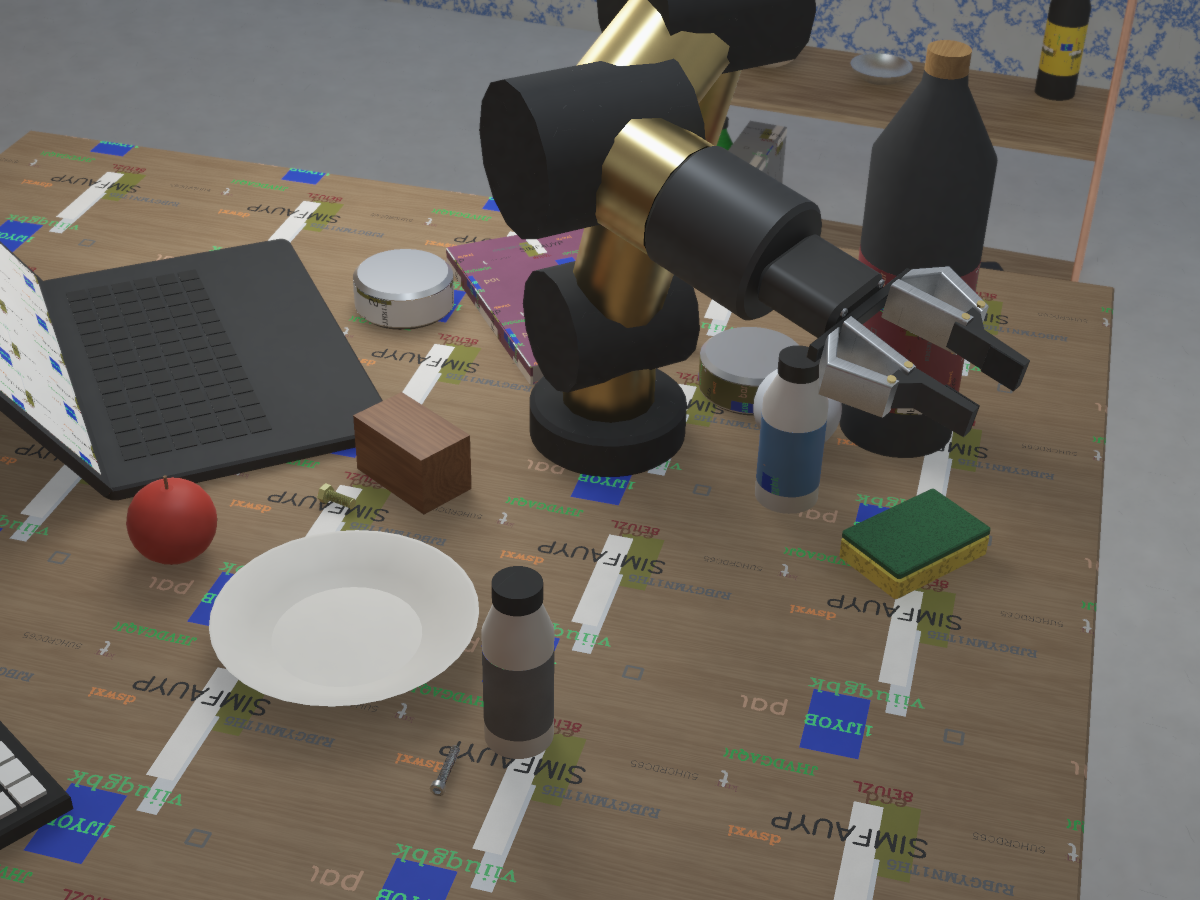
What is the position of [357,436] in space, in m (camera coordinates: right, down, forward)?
(-0.179, -0.010, 1.267)

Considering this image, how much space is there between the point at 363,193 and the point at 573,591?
2.045 feet

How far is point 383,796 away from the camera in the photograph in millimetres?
1020

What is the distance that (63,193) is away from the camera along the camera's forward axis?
1.641 meters

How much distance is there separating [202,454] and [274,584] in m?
0.168

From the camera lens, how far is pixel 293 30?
3.575 meters

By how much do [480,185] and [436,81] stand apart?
46.0 cm

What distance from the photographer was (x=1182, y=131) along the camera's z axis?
128.07 inches

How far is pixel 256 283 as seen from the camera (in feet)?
4.872

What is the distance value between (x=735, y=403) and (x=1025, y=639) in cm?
31.4

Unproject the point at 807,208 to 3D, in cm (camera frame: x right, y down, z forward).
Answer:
(11.1, -12.9, 91.5)

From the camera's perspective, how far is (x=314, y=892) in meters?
0.960

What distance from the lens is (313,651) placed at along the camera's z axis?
1116 millimetres

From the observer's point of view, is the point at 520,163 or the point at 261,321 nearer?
the point at 520,163

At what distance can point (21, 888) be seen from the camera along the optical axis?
3.144ft

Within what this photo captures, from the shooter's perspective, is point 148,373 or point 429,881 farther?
point 148,373

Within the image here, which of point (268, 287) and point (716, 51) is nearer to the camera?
point (716, 51)
